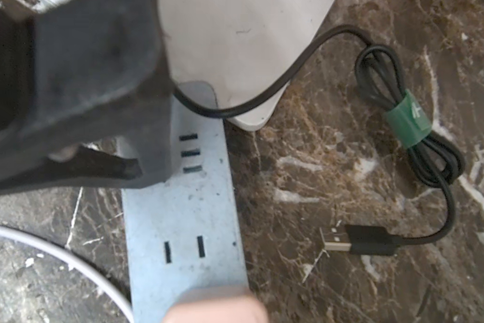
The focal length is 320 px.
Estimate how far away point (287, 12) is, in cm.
16.1
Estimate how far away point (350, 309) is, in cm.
15.5
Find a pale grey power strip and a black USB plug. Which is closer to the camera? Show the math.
Pale grey power strip: pixel (185, 252), depth ~ 12.0 cm
Black USB plug: pixel (362, 240), depth ~ 15.1 cm
Comparison: 12.0 < 15.1
Answer: pale grey power strip
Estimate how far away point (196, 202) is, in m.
0.124
